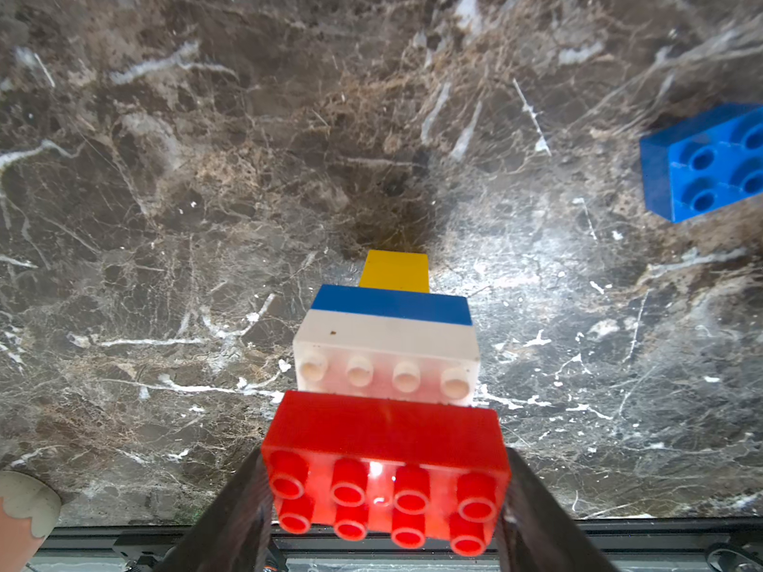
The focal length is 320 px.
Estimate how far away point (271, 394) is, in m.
0.237
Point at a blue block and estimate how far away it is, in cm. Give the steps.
Position in the image: (705, 158)
Opposite edges: (694, 117), (726, 205)
Size in pixels = sqrt((726 - 694)^2 + (205 - 117)^2) = 94 px
True size: about 3.5 cm
Depth = focal length * true size / size in pixels = 320 * 3.5 / 94 = 11.9 cm
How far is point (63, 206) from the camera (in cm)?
18.1
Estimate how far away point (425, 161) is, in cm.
15.1
